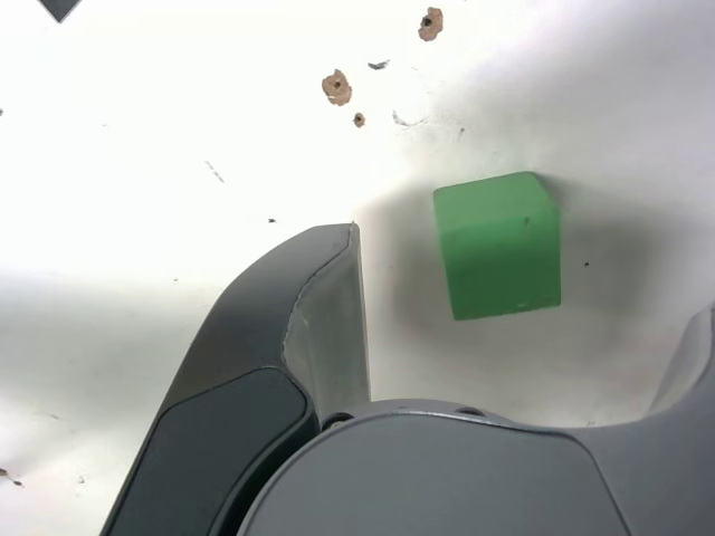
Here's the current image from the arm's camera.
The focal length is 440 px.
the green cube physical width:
40 millimeters
